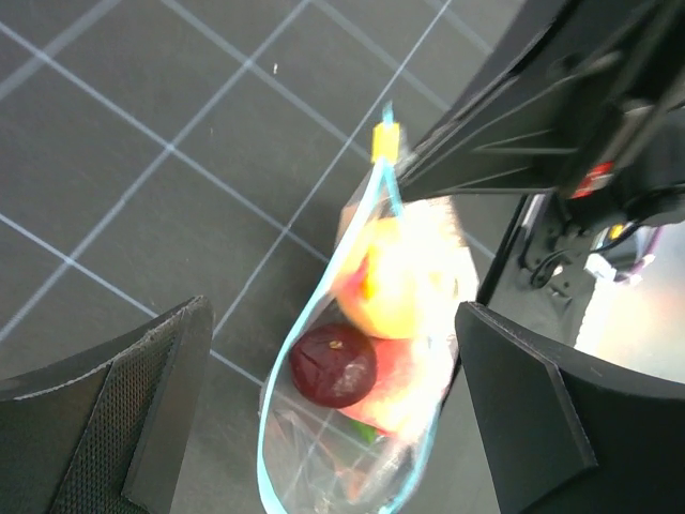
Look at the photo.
How far are the gripper fingertips from the dark maroon round fruit? Use centimetres.
Answer:
8
